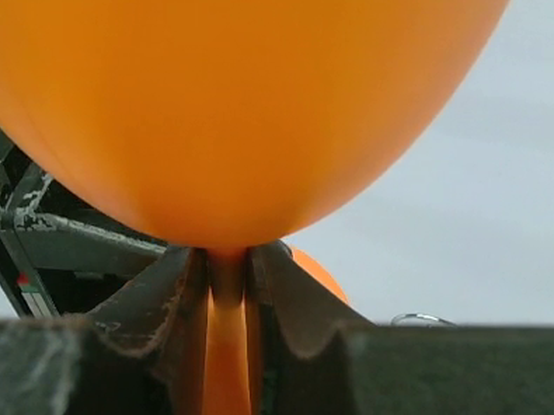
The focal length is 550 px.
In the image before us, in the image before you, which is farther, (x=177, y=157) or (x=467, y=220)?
(x=467, y=220)

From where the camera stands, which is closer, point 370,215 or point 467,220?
point 467,220

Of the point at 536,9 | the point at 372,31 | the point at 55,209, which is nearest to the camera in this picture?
the point at 372,31

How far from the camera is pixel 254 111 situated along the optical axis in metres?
0.07

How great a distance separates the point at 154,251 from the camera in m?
0.17

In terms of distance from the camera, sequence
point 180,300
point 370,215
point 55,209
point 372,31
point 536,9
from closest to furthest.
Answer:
point 372,31 → point 180,300 → point 55,209 → point 536,9 → point 370,215

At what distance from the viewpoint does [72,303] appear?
19.8cm

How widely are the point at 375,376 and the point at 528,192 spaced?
2.215ft

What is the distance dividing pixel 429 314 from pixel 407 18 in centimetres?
69.1

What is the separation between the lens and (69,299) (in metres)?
0.20

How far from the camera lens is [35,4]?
55mm

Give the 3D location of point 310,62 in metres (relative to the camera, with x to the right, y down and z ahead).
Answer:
(0.004, -0.017, 0.064)

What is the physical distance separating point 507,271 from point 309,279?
61.7 cm

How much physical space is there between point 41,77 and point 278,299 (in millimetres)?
50

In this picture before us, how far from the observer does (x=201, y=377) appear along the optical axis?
0.11 m

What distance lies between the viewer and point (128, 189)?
8.2cm

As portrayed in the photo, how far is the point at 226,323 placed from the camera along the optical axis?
125mm

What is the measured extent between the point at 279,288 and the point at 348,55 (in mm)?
45

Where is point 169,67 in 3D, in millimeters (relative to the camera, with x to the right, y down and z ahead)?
(-13, -16, 62)

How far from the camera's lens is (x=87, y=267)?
0.572 ft

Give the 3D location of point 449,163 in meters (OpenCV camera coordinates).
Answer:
(0.219, -0.057, 0.713)

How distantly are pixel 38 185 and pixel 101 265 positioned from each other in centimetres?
3.5

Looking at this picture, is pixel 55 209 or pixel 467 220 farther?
pixel 467 220
